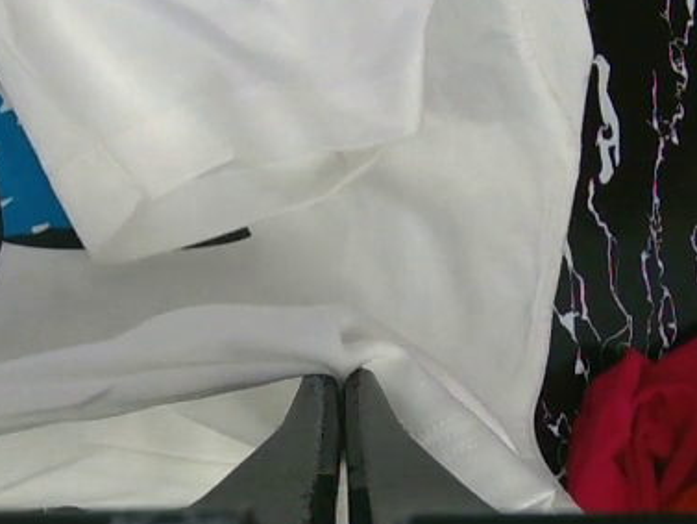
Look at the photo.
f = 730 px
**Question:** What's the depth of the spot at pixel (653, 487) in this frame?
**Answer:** about 11.7 inches

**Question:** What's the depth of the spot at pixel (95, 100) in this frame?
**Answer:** about 7.9 inches

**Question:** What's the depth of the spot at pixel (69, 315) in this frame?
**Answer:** about 8.1 inches

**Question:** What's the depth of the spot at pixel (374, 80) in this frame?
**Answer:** about 8.4 inches

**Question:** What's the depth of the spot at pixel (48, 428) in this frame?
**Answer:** about 7.4 inches

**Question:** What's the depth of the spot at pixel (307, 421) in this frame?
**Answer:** about 4.4 inches

